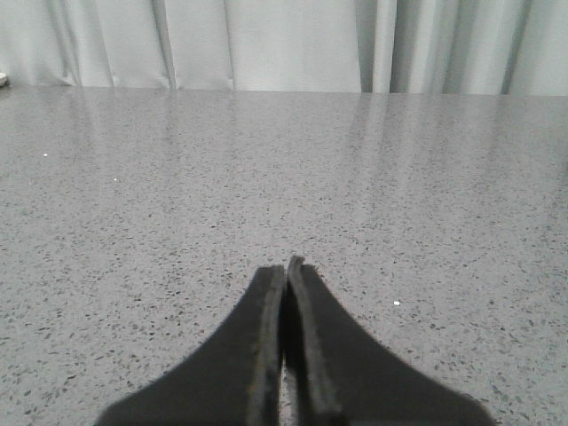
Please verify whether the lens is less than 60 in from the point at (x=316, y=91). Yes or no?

Yes

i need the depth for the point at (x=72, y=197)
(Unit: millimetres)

Around 334 mm

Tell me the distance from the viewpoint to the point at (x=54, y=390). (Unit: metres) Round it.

Around 0.18 m

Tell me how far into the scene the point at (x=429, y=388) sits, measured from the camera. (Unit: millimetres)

Around 65 mm

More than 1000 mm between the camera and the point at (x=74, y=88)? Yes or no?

No

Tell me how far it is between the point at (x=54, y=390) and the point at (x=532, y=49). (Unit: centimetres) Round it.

Around 75 cm

